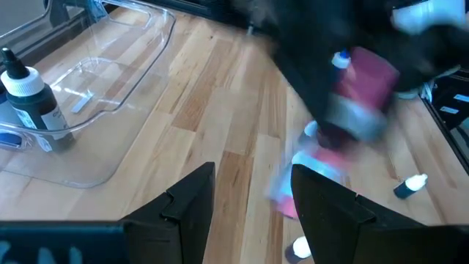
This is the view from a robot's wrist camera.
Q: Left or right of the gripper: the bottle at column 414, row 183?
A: right
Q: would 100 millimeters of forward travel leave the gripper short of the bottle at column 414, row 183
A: yes
